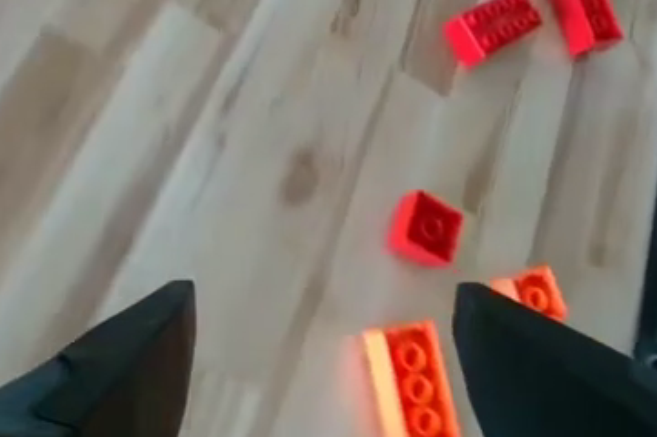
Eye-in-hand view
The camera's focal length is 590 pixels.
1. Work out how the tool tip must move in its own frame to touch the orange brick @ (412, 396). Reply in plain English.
Measured from the fingertips in the gripper frame, the orange brick @ (412, 396) lies 2.1 inches right, 5.1 inches down and 5.7 inches forward.
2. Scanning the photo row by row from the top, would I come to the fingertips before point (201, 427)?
Yes.
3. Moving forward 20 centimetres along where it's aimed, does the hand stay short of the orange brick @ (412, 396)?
no
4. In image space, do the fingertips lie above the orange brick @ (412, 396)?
Yes.
